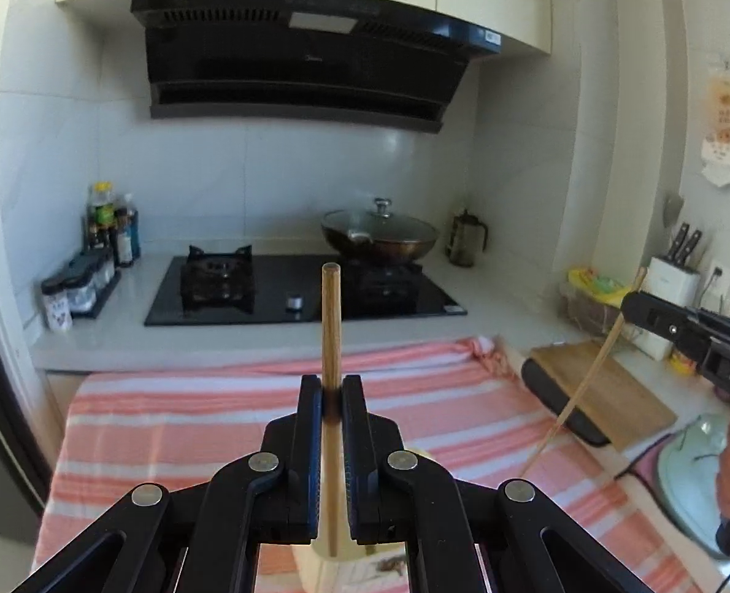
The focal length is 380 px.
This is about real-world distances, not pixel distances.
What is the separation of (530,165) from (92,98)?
1.316 m

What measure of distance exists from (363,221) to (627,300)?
82.0 cm

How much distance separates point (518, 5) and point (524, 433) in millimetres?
1046

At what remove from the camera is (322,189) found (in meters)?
1.200

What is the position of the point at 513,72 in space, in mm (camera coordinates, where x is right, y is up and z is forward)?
(496, 713, 1001)

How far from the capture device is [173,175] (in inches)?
40.30

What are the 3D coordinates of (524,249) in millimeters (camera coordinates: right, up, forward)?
(488, 138, 1077)

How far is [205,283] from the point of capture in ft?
2.838

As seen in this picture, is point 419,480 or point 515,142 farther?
point 515,142

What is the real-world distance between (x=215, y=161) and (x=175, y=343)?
65.0 centimetres

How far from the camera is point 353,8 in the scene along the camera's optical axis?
2.183 ft

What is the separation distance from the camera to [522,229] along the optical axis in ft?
3.526

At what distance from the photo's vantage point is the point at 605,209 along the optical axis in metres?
0.953

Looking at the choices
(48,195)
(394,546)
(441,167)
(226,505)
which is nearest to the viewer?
(226,505)

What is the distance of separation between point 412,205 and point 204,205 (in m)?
0.709

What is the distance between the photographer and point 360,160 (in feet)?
3.926

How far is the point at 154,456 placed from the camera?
18.46 inches

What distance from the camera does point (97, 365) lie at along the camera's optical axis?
59.4 centimetres

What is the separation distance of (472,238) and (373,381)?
74.3 cm

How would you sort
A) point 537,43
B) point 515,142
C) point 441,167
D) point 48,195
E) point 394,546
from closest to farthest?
point 394,546 → point 48,195 → point 537,43 → point 515,142 → point 441,167

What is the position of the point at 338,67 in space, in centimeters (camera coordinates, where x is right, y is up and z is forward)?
(-5.8, 62.6, 89.9)

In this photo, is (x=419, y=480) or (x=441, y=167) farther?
(x=441, y=167)

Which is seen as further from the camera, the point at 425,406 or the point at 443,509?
the point at 425,406
